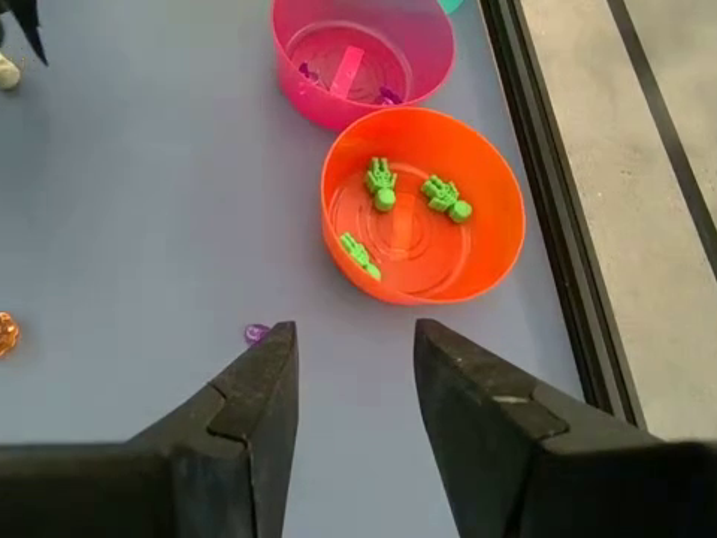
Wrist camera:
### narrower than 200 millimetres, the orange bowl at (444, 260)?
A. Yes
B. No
A

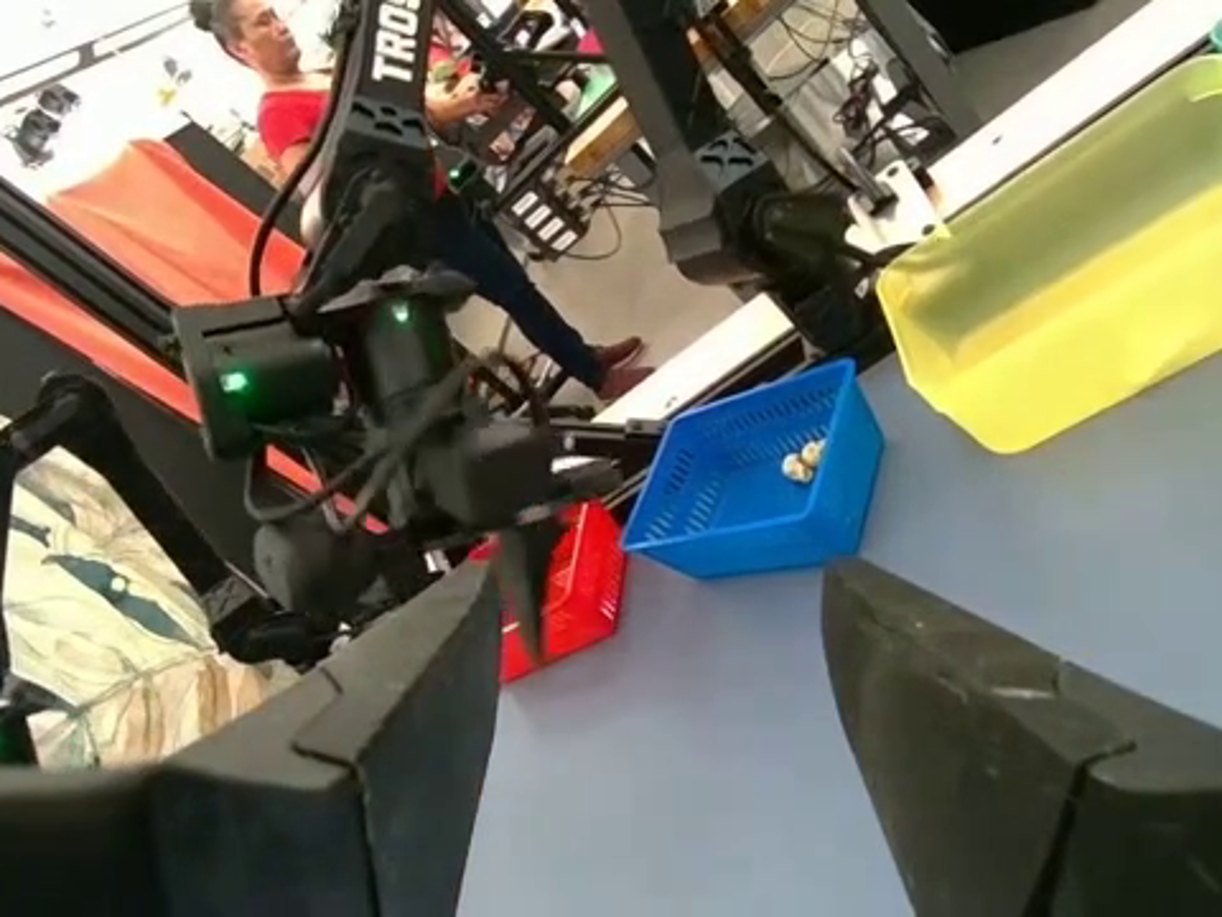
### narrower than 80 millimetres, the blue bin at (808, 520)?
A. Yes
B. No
B

